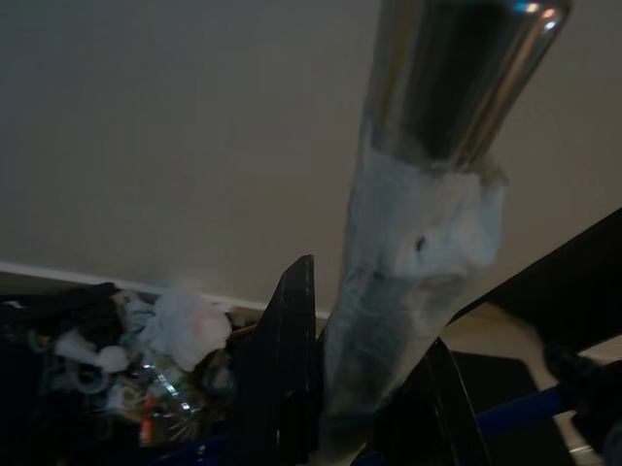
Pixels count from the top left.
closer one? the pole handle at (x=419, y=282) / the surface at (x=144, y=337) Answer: The pole handle at (x=419, y=282) is in front.
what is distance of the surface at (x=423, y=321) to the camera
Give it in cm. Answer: That's 6 centimetres.
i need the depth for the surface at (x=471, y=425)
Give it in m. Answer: I'd say 0.06 metres.
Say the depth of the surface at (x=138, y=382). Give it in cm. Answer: Depth: 74 centimetres.
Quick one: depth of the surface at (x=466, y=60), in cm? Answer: 5 centimetres, roughly.
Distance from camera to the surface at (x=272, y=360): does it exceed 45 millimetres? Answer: yes
